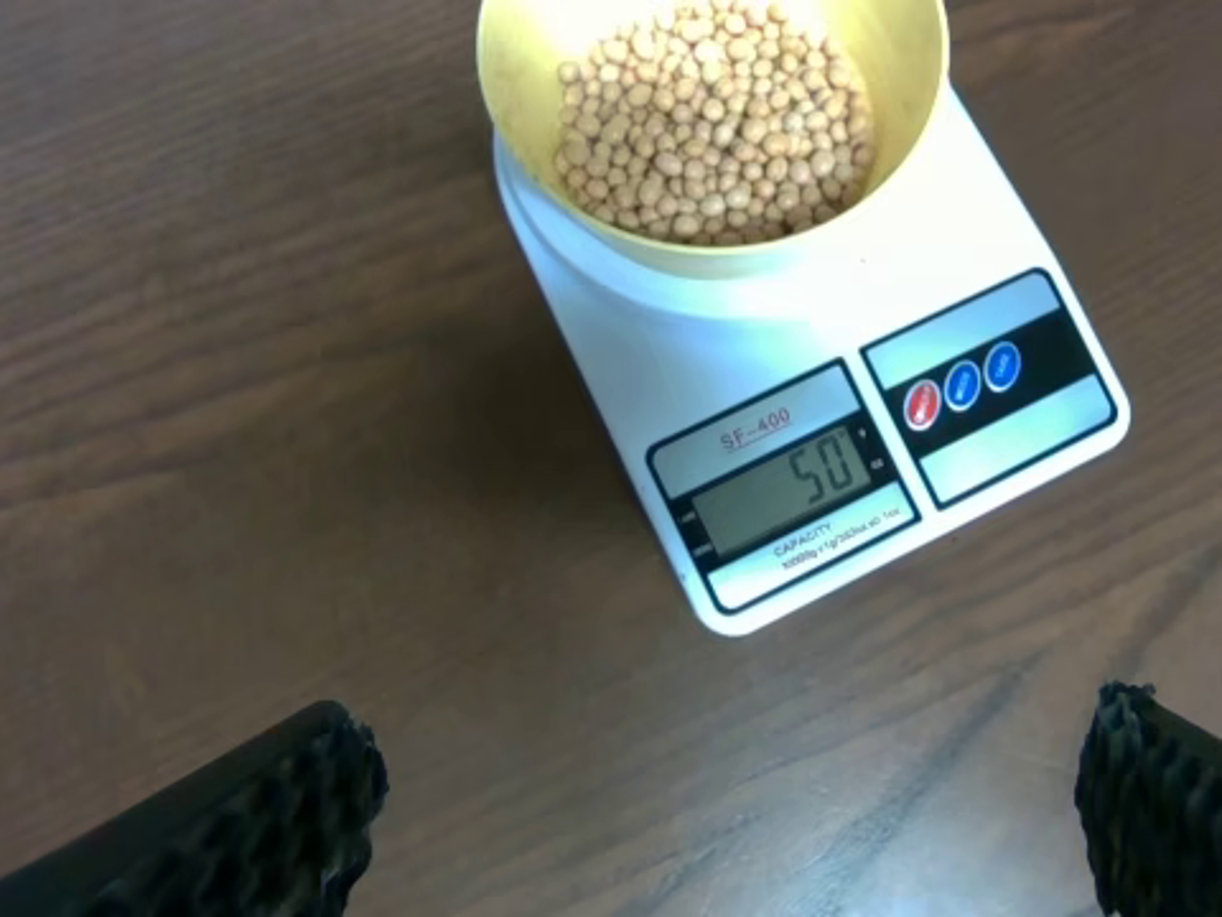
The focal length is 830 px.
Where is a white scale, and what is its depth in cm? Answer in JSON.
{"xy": [826, 431], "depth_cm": 25.1}
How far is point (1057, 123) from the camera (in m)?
0.301
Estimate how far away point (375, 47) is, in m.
0.298
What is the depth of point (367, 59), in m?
0.297
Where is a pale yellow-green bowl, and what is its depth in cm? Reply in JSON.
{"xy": [520, 47], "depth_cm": 21.7}
